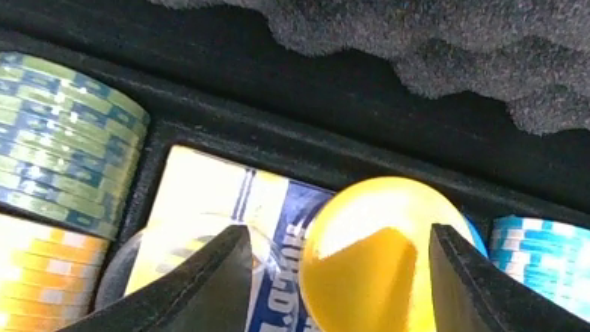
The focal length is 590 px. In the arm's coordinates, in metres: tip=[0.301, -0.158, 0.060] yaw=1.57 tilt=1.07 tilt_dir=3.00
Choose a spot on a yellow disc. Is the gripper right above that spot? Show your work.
Yellow disc: at (365, 272)
Spot straight below the gripper: (334, 242)
Gap right in the image: about 0.008 m
Gap up in the image: about -0.008 m
Image right, in the arm's axes = (cos(yaw), sin(yaw)) = (cos(1.57), sin(1.57)) = (0.001, 1.000)
Image up, in the arm's axes = (-sin(yaw), cos(yaw)) = (-1.000, 0.001)
Move = gap right * image right + gap up * image up = 0.008 * (0.001, 1.000) + (-0.008) * (-1.000, 0.001) = (0.008, 0.008) m
Target = tip + move = (0.301, -0.158) + (0.008, 0.008) = (0.309, -0.150) m
Distance to move = sqrt(0.008^2 + 0.008^2) = 0.011 m
Lined up (within 0.02 m)? 0.011 < 0.02, so yes
